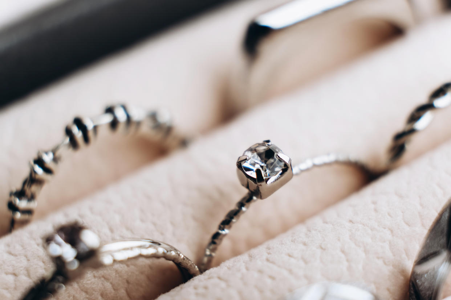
How far from the camera would you say the clear gemstone located at column 263, row 160 is?
Options: 0.09 m | 0.29 m | 0.16 m | 0.05 m

0.05 m

Length of the straight line joining the prong setting located at column 264, row 169 and the silver jewelry located at column 82, row 140?
Options: 0.04 m | 0.02 m

0.02 m

